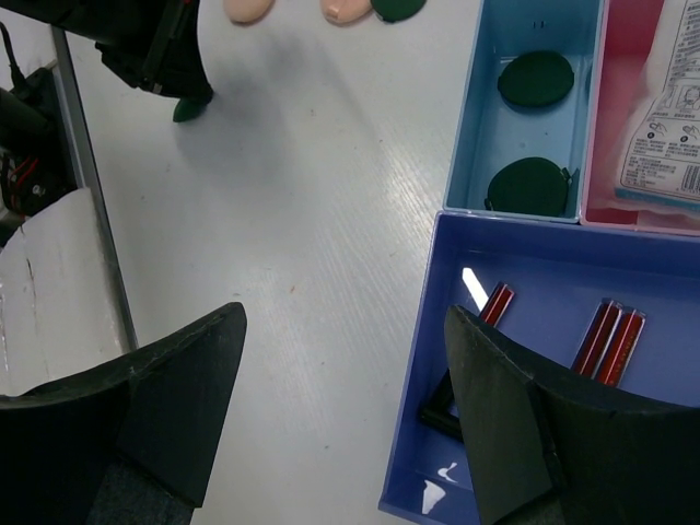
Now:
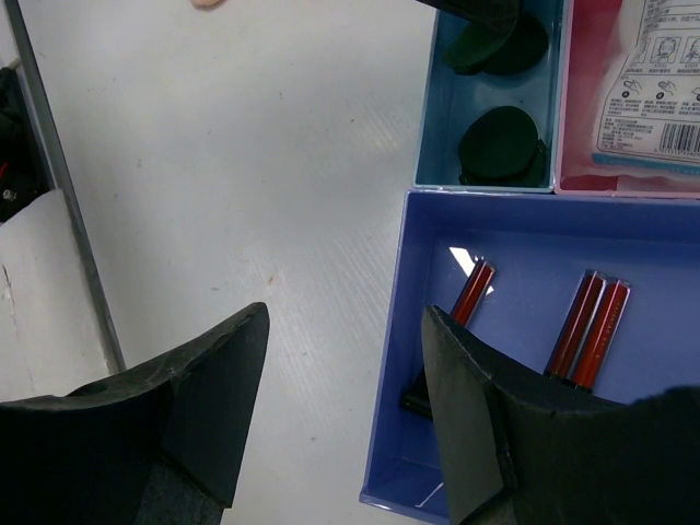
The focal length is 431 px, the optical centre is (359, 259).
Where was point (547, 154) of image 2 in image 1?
[571, 185]
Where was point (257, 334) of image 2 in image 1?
on the gripper
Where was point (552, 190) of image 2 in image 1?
[578, 221]
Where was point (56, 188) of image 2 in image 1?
[84, 187]
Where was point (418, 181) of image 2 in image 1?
[448, 203]
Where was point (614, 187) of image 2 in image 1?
[634, 221]
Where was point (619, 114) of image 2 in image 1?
[644, 153]
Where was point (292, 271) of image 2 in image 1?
[314, 282]
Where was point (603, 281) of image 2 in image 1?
[619, 310]
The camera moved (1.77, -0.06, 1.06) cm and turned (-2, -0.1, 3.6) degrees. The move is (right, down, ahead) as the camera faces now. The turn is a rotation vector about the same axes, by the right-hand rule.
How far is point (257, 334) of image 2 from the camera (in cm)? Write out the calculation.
Match in image 1: it moves with the camera, so can't triangulate
Depth by eye: about 13.6 cm
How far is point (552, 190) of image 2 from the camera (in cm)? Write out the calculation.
Match in image 1: (578, 221)
Lens distortion: small
Corrected for the turn = (578, 221) rotated by (2, 0.1, -3.6) degrees = (577, 192)
Disparity in x = 577 - 552 = 25 px
Pixels from centre = 577 - 359 = 218 px
Depth = (focal length * move right - pixels from centre * move ahead) / disparity = (431 * 1.77 - 218 * 1.06) / 25 = (762.87 - 231.08) / 25 = 531.79 / 25 = 21.3 cm
